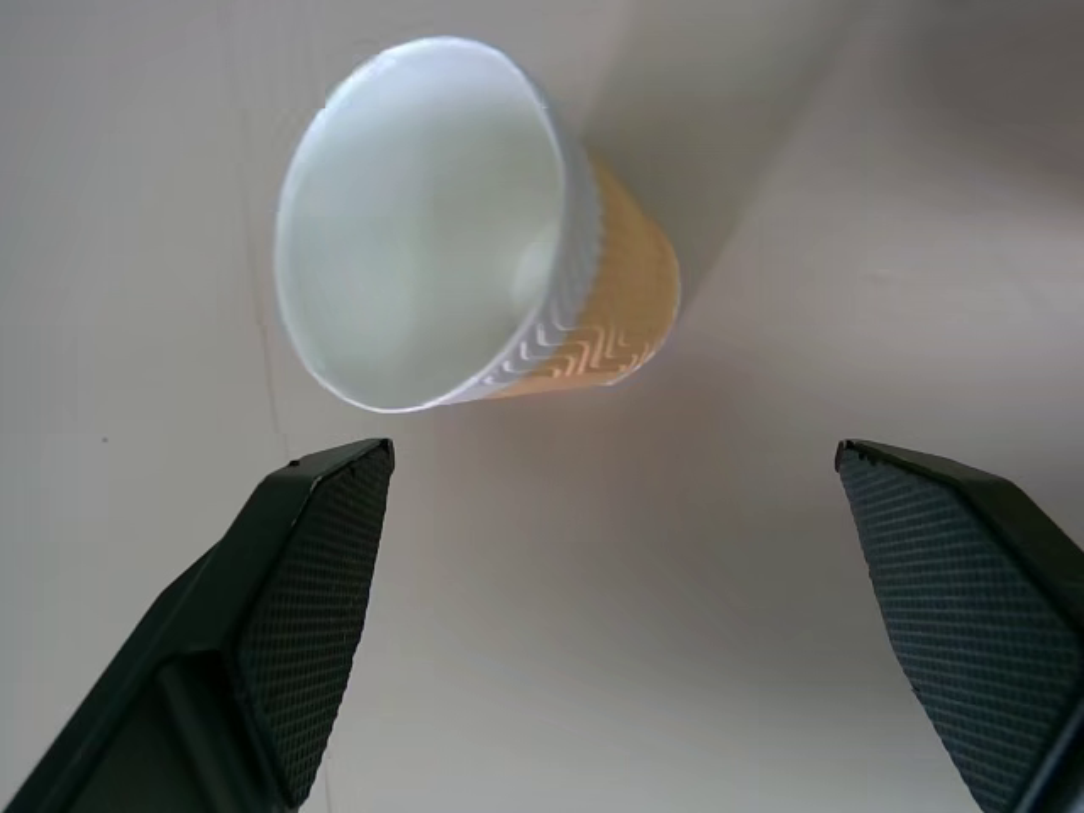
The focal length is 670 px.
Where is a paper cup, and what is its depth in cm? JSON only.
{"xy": [464, 261], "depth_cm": 17.2}
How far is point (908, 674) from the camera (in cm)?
8.5
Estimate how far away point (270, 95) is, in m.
0.262
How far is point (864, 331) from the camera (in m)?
0.159
